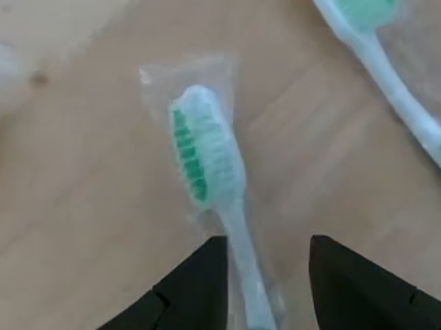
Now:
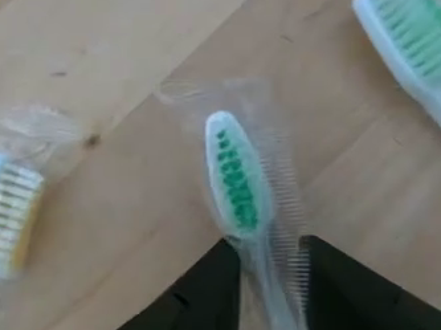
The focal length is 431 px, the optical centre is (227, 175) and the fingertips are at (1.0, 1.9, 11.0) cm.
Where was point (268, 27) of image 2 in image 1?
out of view
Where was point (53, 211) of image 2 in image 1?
out of view
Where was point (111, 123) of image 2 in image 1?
[57, 62]
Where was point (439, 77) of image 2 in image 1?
[367, 22]
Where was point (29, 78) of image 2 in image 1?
out of view
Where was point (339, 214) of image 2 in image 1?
[273, 155]
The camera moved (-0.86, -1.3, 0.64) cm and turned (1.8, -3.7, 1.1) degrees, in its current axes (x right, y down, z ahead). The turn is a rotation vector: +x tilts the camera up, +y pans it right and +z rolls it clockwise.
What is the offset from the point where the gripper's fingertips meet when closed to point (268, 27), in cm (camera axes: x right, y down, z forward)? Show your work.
In image 1: out of view, so can't triangulate
Depth by eye ≈ 11.2 cm
Right of the camera = (x - centre x) × depth / focal length = (268 - 227) × 11.2 / 431 = 1.1 cm
Down from the camera = (y - centre y) × depth / focal length = (27 - 175) × 11.2 / 431 = -3.8 cm
From the fingertips = (right, down, depth) - fingertips = (1.1, -3.8, 11.2) - (1.0, 1.9, 11.0) = (0.1, -5.7, 0.2) cm
Would the fingertips close on that exact spot? no
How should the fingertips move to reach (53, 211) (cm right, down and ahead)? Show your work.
In image 1: out of view, so can't triangulate
Depth by eye ≈ 11.2 cm
Right of the camera = (x - centre x) × depth / focal length = (53 - 227) × 11.2 / 431 = -4.5 cm
Down from the camera = (y - centre y) × depth / focal length = (211 - 175) × 11.2 / 431 = 0.9 cm
From the fingertips = (right, down, depth) - fingertips = (-4.5, 0.9, 11.2) - (1.0, 1.9, 11.0) = (-5.5, -1.0, 0.2) cm
Would the fingertips close on that exact spot? no
